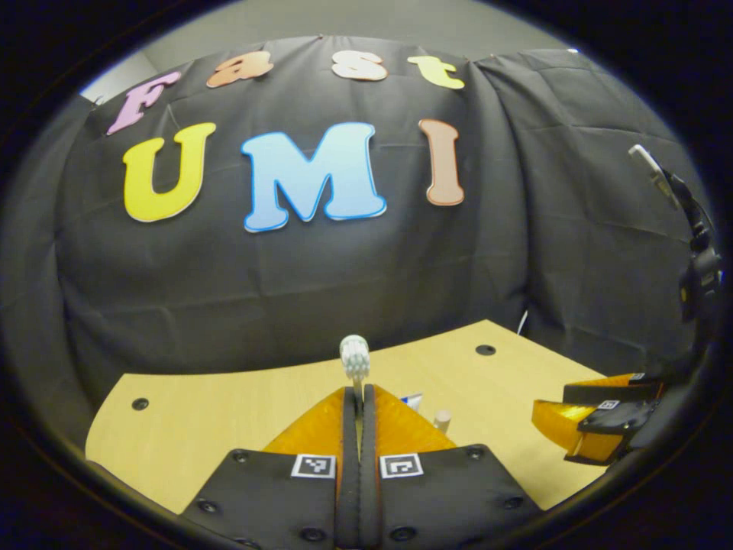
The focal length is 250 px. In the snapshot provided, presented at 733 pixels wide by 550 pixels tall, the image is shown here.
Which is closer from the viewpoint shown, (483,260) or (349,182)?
(349,182)

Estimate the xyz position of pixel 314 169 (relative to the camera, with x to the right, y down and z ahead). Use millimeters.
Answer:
(-145, -337, 622)

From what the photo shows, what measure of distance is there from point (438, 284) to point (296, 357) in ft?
1.677

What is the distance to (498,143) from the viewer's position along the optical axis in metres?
0.736

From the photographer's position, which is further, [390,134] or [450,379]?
[390,134]

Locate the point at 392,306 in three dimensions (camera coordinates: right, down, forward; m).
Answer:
(0.079, 0.108, 0.725)

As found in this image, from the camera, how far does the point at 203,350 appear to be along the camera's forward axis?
58.4 centimetres

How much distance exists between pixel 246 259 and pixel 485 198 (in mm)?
827

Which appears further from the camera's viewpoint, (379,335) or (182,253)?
(379,335)

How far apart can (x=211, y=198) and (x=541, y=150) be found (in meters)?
1.118

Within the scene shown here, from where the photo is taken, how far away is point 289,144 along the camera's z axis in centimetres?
58.9

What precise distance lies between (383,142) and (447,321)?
0.689 metres

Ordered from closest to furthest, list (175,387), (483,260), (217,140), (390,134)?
(175,387), (217,140), (390,134), (483,260)

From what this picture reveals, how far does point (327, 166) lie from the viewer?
62.8cm

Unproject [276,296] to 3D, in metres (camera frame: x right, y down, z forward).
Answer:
(-0.253, 0.066, 0.649)

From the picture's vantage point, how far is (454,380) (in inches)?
19.03

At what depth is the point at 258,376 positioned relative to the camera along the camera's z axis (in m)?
0.512

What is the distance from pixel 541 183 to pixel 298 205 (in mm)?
850

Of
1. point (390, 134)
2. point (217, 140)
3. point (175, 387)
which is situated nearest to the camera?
point (175, 387)

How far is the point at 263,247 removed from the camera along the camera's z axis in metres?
0.623

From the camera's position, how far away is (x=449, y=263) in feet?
2.490

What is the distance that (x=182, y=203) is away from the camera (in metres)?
0.514

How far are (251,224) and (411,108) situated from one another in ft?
2.264
